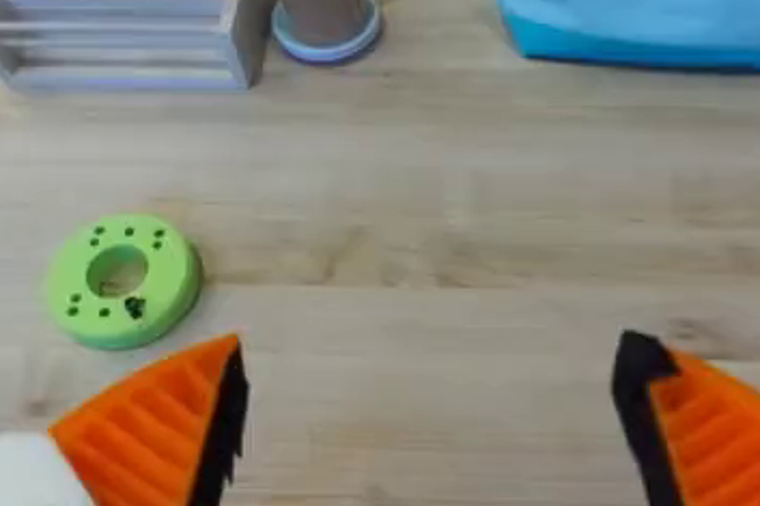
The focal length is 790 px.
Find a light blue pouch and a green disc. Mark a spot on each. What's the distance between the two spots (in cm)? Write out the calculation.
Light blue pouch: at (659, 7), depth ≈ 52.0 cm
Green disc: at (123, 278), depth ≈ 49.2 cm
Offset across the image ≈ 38.8 cm
Depth offset = 52.0 - 49.2 = 2.8 cm
Distance = √(offset across the image² + depth offset²) = √(38.8² + 2.8²) = 38.9 cm
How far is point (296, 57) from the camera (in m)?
0.576
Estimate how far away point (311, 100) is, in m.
0.557
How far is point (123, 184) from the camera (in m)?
0.529
